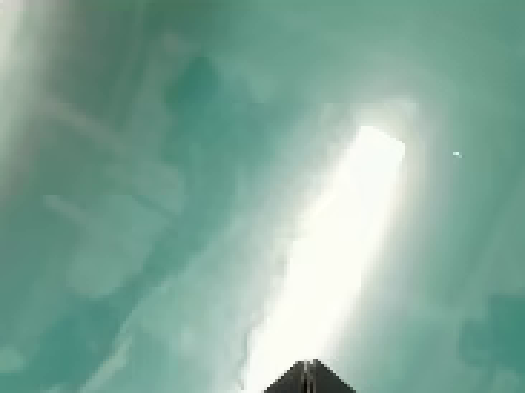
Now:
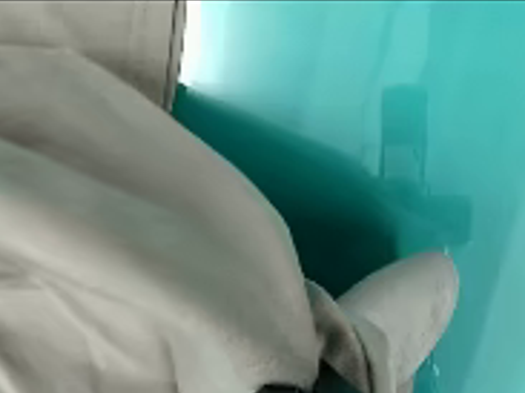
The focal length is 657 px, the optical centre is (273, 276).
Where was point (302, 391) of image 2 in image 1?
on the gripper
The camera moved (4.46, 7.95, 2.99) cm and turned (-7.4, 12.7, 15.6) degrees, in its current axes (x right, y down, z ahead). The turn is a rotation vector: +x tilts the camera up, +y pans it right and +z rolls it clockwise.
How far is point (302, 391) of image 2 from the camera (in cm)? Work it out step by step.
Match in image 1: it moves with the camera, so can't triangulate
Estimated depth ~ 14.7 cm
